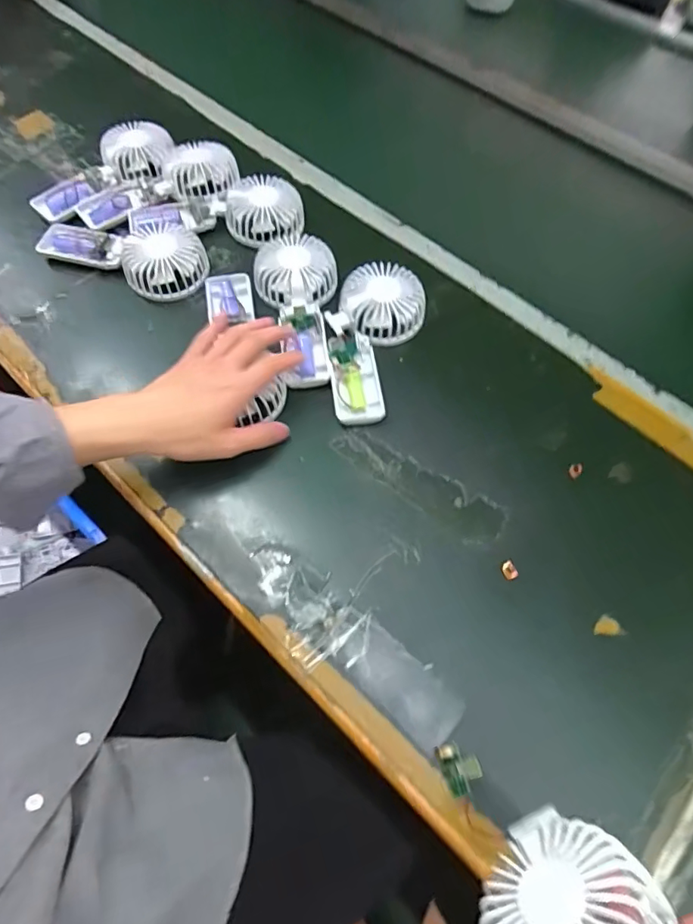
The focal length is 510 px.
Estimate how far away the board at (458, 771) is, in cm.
35.5
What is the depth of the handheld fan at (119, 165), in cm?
59.9
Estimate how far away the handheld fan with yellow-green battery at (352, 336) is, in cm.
51.0
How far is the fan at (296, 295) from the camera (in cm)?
52.0
